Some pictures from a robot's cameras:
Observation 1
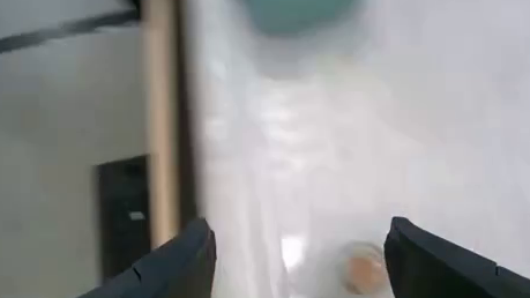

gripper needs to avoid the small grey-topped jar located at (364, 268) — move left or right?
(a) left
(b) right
a
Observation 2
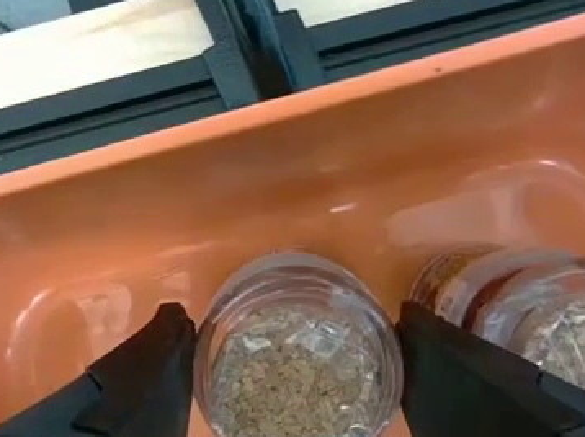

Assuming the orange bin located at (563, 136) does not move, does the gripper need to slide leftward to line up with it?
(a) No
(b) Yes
a
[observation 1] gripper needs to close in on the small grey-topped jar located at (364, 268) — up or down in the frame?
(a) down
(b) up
a
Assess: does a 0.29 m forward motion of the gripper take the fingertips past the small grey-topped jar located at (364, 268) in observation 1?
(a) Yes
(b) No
a
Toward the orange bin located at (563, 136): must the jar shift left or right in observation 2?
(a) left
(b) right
b
